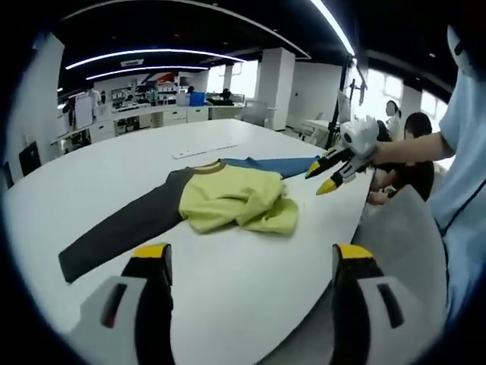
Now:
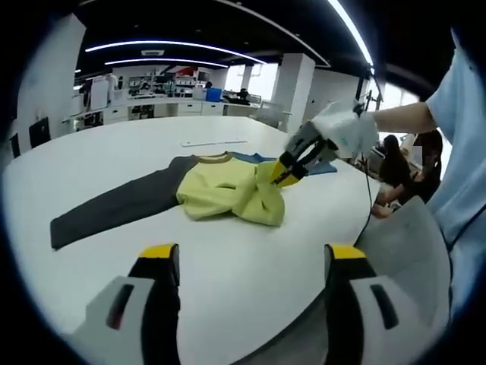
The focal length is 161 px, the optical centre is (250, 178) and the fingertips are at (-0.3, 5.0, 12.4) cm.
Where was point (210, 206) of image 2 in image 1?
[214, 218]
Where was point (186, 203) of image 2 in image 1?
[190, 218]
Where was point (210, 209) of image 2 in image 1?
[214, 221]
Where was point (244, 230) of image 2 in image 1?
[250, 240]
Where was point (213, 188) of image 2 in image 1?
[214, 200]
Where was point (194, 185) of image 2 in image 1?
[194, 199]
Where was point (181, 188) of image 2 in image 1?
[182, 204]
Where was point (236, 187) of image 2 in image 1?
[237, 196]
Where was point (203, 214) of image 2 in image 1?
[209, 227]
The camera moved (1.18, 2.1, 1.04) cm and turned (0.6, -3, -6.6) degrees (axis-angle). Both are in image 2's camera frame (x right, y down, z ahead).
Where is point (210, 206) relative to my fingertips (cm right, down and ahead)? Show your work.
In image 1: (214, 218)
Lens distortion: small
Without the rotation = (214, 218) rotated by (-0.6, 3, 6.6) degrees = (218, 215)
Disparity in y = 215 − 206 = 9 px, too small to triangulate
Depth by eye ≈ 28.0 cm
Right of the camera ≈ -7.1 cm
Down from the camera ≈ 5.0 cm
From the fingertips = (right, down, depth) − fingertips = (-7.1, 5.0, 28.0) − (-0.3, 5.0, 12.4) = (-6.8, 0.0, 15.6) cm
Between the fingers? no
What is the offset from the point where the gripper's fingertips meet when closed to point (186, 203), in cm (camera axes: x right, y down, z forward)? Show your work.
In image 1: (190, 218)
Lens distortion: small
Without the rotation = (190, 218) rotated by (-0.6, 3, 6.6) degrees = (195, 212)
Disparity in x = 195 − 186 = 9 px, too small to triangulate
Depth by eye ≈ 28.5 cm
Right of the camera ≈ -12.1 cm
Down from the camera ≈ 4.7 cm
From the fingertips = (right, down, depth) − fingertips = (-12.1, 4.7, 28.5) − (-0.3, 5.0, 12.4) = (-11.8, -0.3, 16.1) cm
Between the fingers? no
